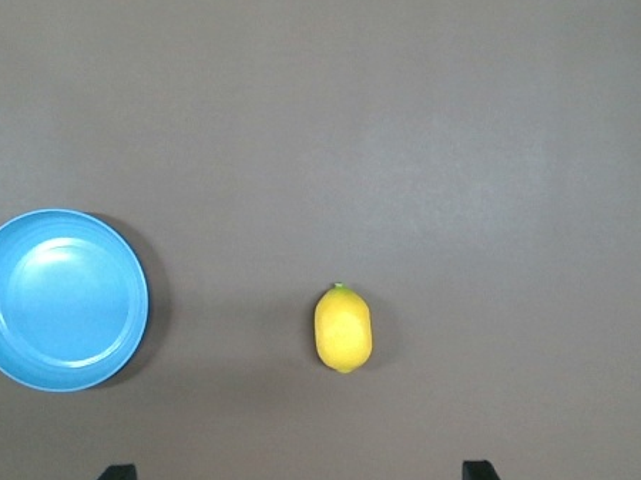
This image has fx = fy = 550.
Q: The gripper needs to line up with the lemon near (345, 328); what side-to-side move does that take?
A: 0.021 metres to the right, more or less.
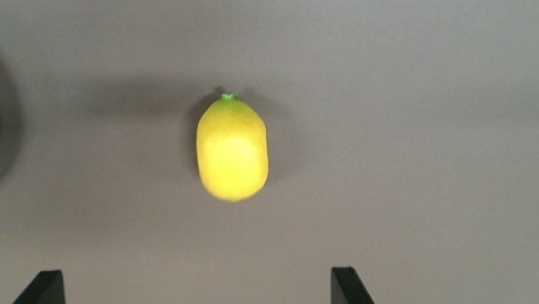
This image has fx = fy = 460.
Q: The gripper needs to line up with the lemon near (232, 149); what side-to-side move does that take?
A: 0.015 metres to the right, more or less.
